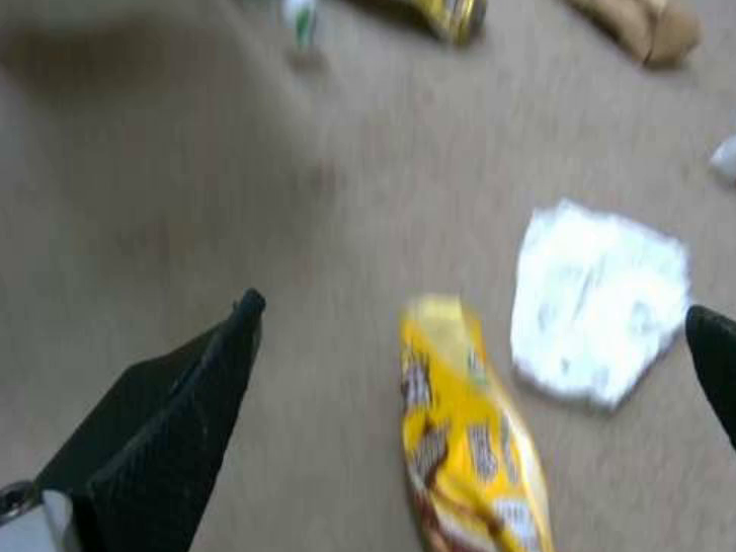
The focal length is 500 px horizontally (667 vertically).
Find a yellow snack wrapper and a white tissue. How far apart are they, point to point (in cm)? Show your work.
Yellow snack wrapper: pixel (479, 493), depth ≈ 21.8 cm
White tissue: pixel (604, 284), depth ≈ 33.2 cm
Difference across the image ≈ 12.2 cm
Depth difference = 33.2 - 21.8 = 11.4 cm
Distance = sqrt(difference across the image^2 + depth difference^2) = sqrt(12.2^2 + 11.4^2) = 16.7 cm
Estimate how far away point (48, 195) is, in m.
0.286
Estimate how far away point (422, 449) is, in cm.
22.8
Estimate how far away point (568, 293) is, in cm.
32.7
